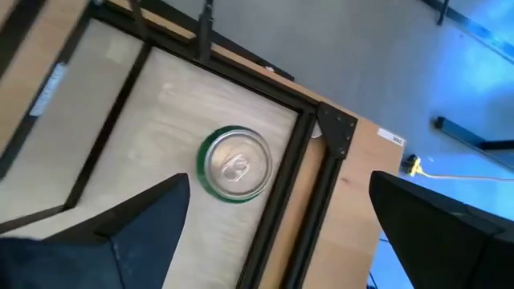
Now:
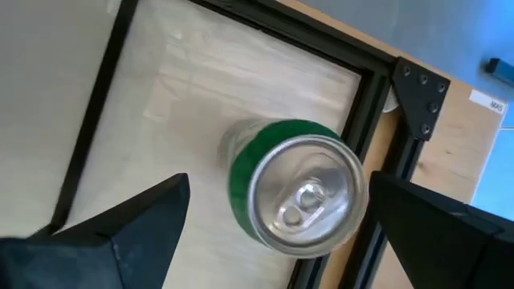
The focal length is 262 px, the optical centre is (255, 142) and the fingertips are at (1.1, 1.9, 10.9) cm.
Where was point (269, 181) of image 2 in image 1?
[217, 155]
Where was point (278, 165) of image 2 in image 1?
[222, 146]
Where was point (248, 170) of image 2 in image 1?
[206, 149]
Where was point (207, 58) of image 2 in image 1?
[192, 96]
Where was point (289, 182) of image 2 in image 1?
[228, 156]
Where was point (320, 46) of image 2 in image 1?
[269, 92]
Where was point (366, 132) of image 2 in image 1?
[300, 151]
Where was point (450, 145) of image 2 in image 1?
[365, 167]
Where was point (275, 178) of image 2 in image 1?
[221, 153]
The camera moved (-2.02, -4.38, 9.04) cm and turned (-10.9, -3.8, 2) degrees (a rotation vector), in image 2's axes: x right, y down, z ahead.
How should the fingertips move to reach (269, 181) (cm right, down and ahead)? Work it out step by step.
In image 1: (217, 155)
Lens distortion: small
Corrected for the turn = (217, 155) rotated by (10.9, 3.8, -2) degrees = (234, 106)
Shift in y = 106 - 181 = -75 px
Pixels from centre = 106 - 142 = -36 px
Depth = (focal length × move down - pixels from centre × move ahead) / shift = (262 × (-4.38) - (-36) × 9.04) / (-75) = (-1147.56 - (-325.44)) / (-75) = -822.12 / (-75) = 11.0 cm
Right of the camera = (x - centre x) × depth / focal length = (269 - 255) × 11.0 / 262 = 0.6 cm
Down from the camera = (y - centre y) × depth / focal length = (181 - 142) × 11.0 / 262 = 1.6 cm
Offset = (right, down, depth) - fingertips = (0.6, 1.6, 11.0) - (1.1, 1.9, 10.9) = (-0.5, -0.3, 0.1) cm
Between the fingers? yes
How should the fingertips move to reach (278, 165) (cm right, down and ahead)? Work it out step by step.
In image 1: (222, 146)
Lens distortion: small
Corrected for the turn = (222, 146) rotated by (10.9, 3.8, -2) degrees = (239, 97)
Shift in y = 97 - 165 = -68 px
Pixels from centre = 97 - 142 = -45 px
Depth = (focal length × move down - pixels from centre × move ahead) / shift = (262 × (-4.38) - (-45) × 9.04) / (-68) = (-1147.56 - (-406.8)) / (-68) = -740.76 / (-68) = 10.9 cm
Right of the camera = (x - centre x) × depth / focal length = (278 - 255) × 10.9 / 262 = 1.0 cm
Down from the camera = (y - centre y) × depth / focal length = (165 - 142) × 10.9 / 262 = 1.0 cm
Offset = (right, down, depth) - fingertips = (1.0, 1.0, 10.9) - (1.1, 1.9, 10.9) = (-0.1, -0.9, 0.0) cm
Between the fingers? yes
